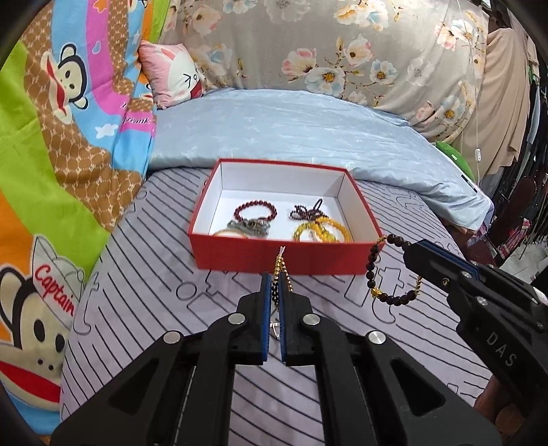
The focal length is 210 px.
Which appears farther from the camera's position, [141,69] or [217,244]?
[141,69]

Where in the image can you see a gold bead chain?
(282, 266)

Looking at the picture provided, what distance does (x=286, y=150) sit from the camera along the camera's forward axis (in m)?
0.454

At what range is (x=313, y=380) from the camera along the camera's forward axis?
167 mm

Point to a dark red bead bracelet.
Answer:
(255, 211)

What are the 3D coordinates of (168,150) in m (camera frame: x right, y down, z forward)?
(-0.238, -0.162, 0.412)

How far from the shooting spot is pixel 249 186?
37.9 cm

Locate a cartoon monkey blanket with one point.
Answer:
(62, 113)

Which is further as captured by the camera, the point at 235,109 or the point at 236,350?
the point at 235,109

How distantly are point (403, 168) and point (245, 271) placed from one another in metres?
0.506

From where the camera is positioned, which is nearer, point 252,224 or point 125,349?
point 125,349

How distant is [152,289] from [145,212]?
0.515 ft

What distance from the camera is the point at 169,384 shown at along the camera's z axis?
0.044 m

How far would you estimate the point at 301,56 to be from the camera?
0.830 m

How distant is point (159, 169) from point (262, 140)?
253mm

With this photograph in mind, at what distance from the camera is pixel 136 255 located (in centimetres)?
24.8

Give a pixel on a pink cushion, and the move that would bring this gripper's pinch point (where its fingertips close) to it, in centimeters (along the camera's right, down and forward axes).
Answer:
(171, 79), offset (-43.0, -63.7, 52.7)

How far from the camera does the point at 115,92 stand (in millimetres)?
406

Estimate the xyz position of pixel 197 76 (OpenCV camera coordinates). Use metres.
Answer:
(-0.382, -0.726, 0.811)

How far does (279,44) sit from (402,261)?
3.570 feet

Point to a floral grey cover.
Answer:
(343, 45)

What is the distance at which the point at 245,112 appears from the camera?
668mm

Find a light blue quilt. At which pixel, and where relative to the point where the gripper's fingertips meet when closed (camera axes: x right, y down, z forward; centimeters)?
[291,124], offset (5.6, -34.9, 48.9)
